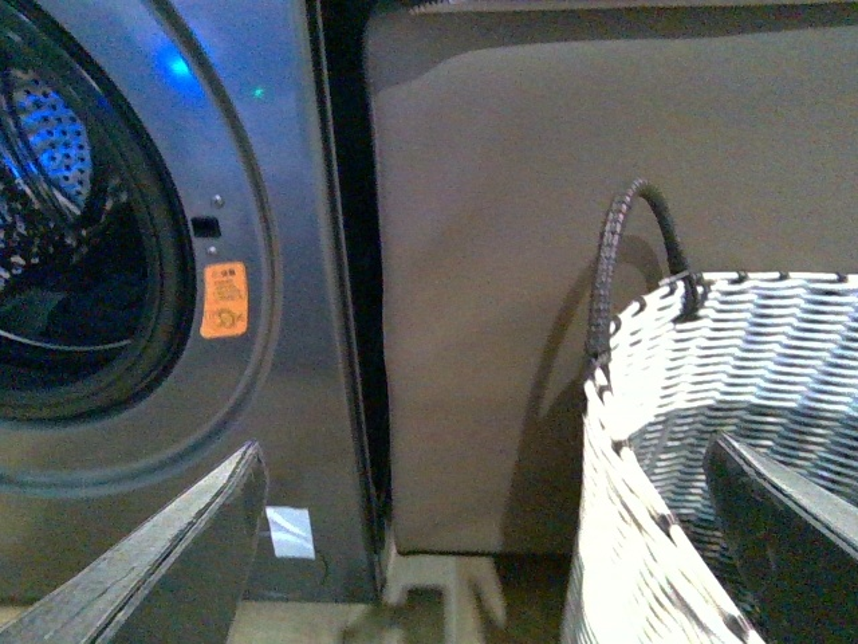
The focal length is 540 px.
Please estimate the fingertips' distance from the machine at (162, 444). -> 0.396 meters
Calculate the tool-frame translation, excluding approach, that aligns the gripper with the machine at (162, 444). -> left: 0.221 meters, down: 0.222 meters
